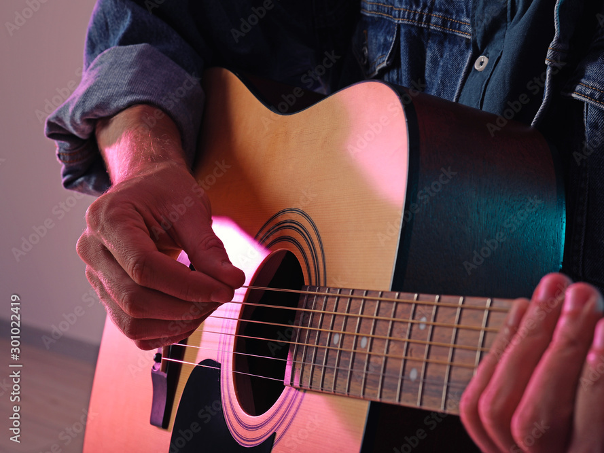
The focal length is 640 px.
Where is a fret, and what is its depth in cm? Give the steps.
Position in the image: (450, 353)
Edges: (442, 410), (461, 296)
Size in pixels = sqrt((461 - 442)**2 + (410 - 296)**2) = 116 px
Actual size ~ 5.1 cm
Depth = focal length * actual size / size in pixels = 640 * 5.1 / 116 = 28.1 cm
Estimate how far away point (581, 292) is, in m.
0.25
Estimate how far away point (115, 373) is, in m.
0.52
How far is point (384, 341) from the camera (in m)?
0.31
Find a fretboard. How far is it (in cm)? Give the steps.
Position in the image: (391, 346)
Edges: (291, 348), (491, 341)
Size in pixels = sqrt((491 - 291)**2 + (348 - 341)**2) = 200 px
Actual size ~ 9.5 cm
Depth = focal length * actual size / size in pixels = 640 * 9.5 / 200 = 30.4 cm
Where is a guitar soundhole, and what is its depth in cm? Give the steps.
Position in the image: (265, 333)
Edges: (251, 414), (282, 250)
Size in pixels = sqrt((282 - 251)**2 + (414 - 250)**2) = 167 px
Actual size ~ 10.7 cm
Depth = focal length * actual size / size in pixels = 640 * 10.7 / 167 = 41.0 cm
